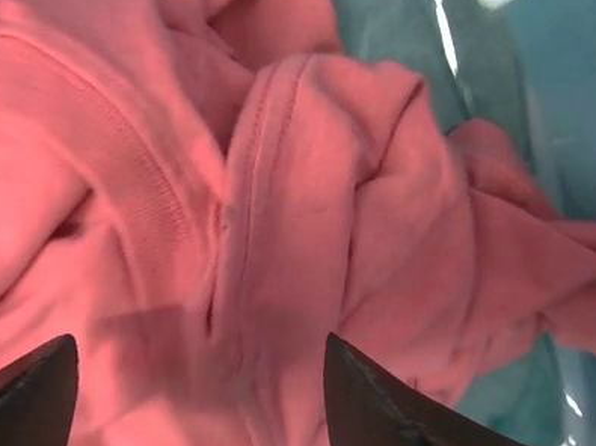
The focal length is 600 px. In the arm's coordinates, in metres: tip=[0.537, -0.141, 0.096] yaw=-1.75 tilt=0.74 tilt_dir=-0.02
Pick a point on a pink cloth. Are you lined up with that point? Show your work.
Pink cloth: pixel (97, 130)
Where the gripper would land if lowered vertically: (197, 350)
Offset right in the image: about -0.023 m
Offset up in the image: about 0.055 m
Image right, in the arm's axes = (cos(yaw), sin(yaw)) = (cos(-1.75), sin(-1.75)) = (-0.178, -0.984)
Image up, in the arm's axes = (-sin(yaw), cos(yaw)) = (0.984, -0.178)
Move = offset right * image right + offset up * image up = -0.023 * (-0.178, -0.984) + 0.055 * (0.984, -0.178) = (0.058, 0.013) m
Goal = tip + move = (0.537, -0.141) + (0.058, 0.013) = (0.595, -0.128) m
Distance to move = sqrt(0.058^2 + 0.013^2) = 0.059 m
Lined up (within 0.02 m)? 0.059 >= 0.02, so no
